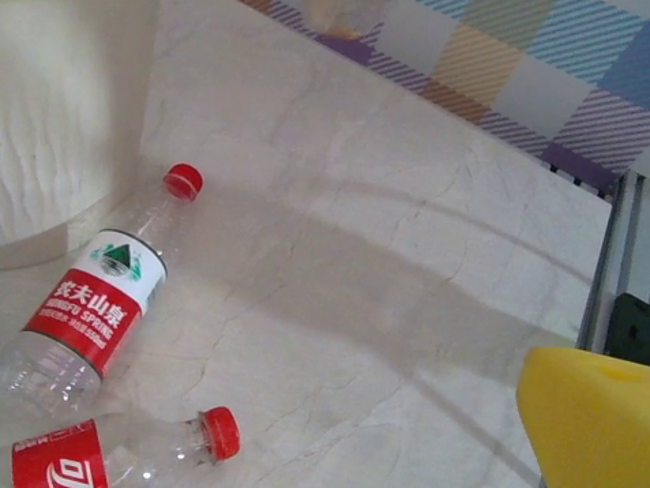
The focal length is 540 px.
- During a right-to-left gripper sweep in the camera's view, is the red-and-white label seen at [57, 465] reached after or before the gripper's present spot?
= after
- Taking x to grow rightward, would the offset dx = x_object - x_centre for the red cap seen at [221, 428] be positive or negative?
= negative
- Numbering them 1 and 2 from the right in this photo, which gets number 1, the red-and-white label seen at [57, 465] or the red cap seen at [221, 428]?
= the red cap
